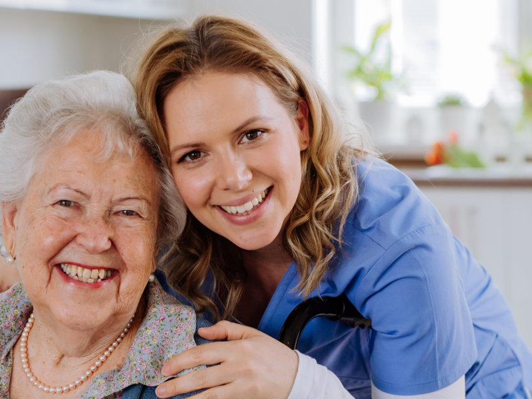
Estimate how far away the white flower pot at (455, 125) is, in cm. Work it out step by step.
Edges: (461, 106), (461, 145)
Actual span ~ 17.3 cm
Span in pixels = 145 - 106 = 39 px
Focal length ~ 970 px
Distance = focal length * actual span / span in pixels = 970 * 17.3 / 39 = 430.3 cm
